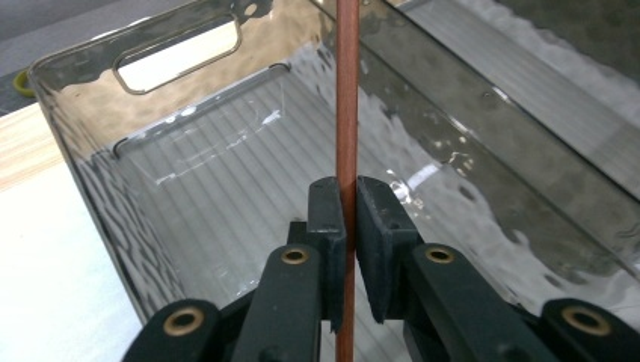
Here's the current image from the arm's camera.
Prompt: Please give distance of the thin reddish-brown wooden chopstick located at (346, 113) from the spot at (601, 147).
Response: It's about 0.251 m.

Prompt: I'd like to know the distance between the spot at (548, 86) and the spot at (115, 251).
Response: Straight line: 0.323 m.

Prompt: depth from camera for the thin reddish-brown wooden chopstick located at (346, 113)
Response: The depth is 0.092 m.

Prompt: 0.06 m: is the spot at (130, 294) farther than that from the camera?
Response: yep

